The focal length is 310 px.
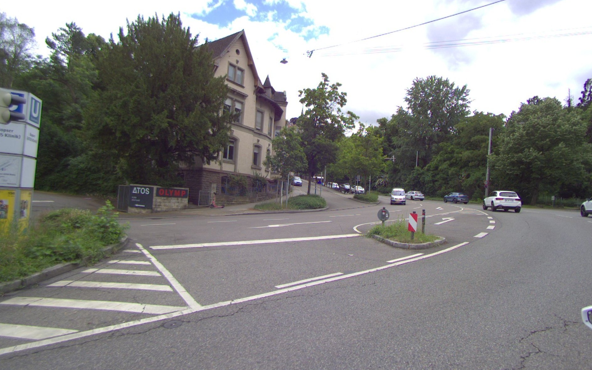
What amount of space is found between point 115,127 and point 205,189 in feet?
30.1

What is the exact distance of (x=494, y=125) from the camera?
56746 mm

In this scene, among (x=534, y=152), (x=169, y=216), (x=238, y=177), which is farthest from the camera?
(x=534, y=152)

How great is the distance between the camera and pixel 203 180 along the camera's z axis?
26638 mm

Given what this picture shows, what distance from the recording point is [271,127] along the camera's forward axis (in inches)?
1412

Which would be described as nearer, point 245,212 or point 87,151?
point 245,212

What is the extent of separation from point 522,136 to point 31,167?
157 feet

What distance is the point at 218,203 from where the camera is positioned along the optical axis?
81.2ft

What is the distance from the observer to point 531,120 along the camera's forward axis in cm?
3906

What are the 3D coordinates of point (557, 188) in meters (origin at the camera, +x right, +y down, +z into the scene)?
(54.94, 0.77, 64.18)

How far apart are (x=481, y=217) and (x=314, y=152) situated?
18108 mm

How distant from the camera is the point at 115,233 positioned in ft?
26.4

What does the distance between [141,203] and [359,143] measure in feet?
88.1

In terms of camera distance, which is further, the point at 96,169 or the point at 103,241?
the point at 96,169

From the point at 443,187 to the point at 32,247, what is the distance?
57.3 metres

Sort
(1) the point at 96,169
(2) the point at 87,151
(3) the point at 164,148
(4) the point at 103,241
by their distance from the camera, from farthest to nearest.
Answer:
(2) the point at 87,151
(1) the point at 96,169
(3) the point at 164,148
(4) the point at 103,241

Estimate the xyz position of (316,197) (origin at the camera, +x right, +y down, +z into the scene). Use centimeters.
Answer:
(178, 108, 2643)

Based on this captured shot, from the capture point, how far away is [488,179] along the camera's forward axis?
155 feet

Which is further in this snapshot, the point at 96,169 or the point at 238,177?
the point at 96,169

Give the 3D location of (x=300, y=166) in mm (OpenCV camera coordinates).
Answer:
(352, -1446, 25507)

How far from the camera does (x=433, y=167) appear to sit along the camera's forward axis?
6034cm

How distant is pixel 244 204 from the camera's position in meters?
25.0

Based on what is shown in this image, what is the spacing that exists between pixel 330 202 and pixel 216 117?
14.0 m
